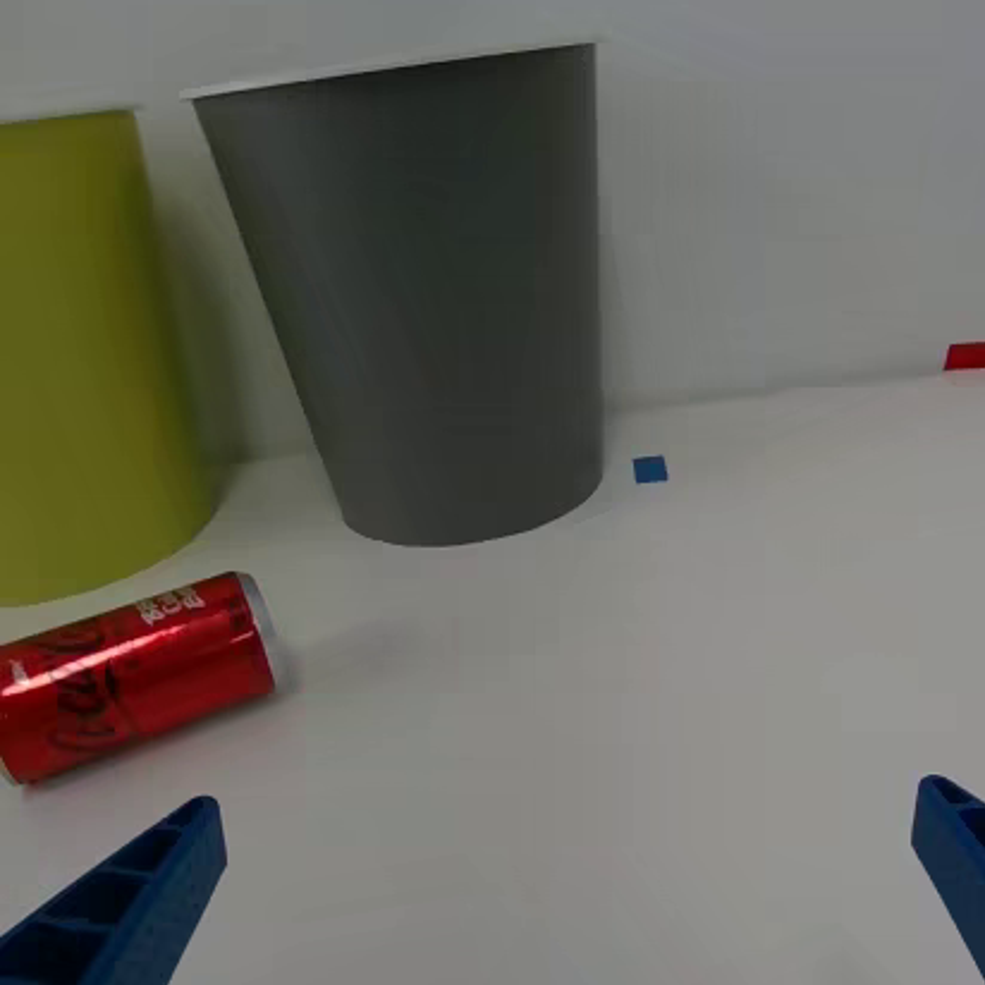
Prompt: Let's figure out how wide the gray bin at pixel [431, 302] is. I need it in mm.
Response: about 166 millimetres

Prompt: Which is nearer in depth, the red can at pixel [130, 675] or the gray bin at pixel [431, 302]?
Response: the red can

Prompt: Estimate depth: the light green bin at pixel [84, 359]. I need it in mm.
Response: about 455 millimetres

